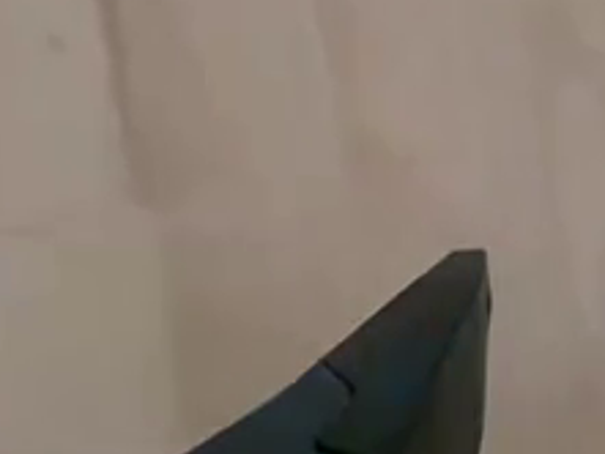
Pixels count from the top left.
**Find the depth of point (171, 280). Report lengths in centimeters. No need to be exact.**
about 22 cm

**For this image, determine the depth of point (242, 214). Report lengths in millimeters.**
about 217 mm

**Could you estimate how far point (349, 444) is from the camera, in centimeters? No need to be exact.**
about 6 cm

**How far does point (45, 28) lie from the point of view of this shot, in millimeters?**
about 227 mm

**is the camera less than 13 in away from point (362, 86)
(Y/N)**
Y

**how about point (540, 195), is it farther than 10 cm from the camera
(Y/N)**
Y

